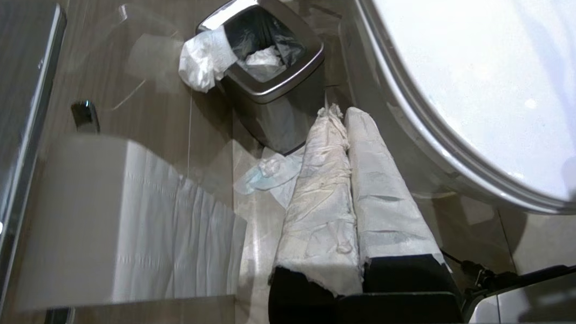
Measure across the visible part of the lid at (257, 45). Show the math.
True span ~ 17.3 cm
Opposite edges: (228, 69), (298, 15)
Span in pixels = sqrt((298 - 228)**2 + (69 - 15)**2) = 88 px
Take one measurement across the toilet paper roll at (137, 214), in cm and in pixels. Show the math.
True span ~ 9.8 cm
Opposite edges: (124, 301), (148, 150)
Span in pixels = sqrt((148 - 124)**2 + (301 - 150)**2) = 153 px
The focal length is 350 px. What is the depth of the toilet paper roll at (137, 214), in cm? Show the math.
Distance from the camera = focal length * true span / span in pixels = 350 * 9.8 / 153 = 22.4 cm
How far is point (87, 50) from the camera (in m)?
0.355
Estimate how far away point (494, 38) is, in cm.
43.2
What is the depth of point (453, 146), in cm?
40.4
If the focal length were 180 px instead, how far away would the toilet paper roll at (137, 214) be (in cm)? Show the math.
Distance from the camera = focal length * true span / span in pixels = 180 * 9.8 / 153 = 11.5 cm
